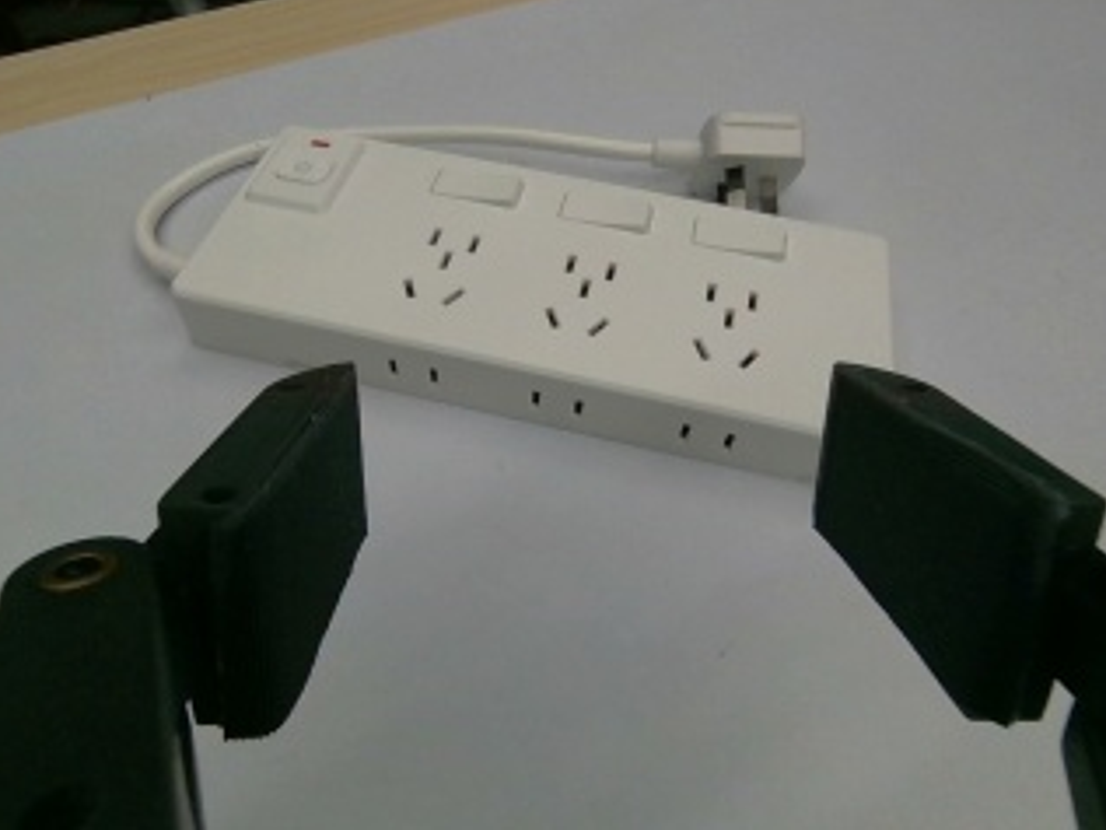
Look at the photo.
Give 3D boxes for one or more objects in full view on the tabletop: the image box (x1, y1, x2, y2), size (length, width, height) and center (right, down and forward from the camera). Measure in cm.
white power strip: [172, 130, 892, 476], [20.8, 8.5, 2.7], [-0.4, -3.8, 24.4] cm

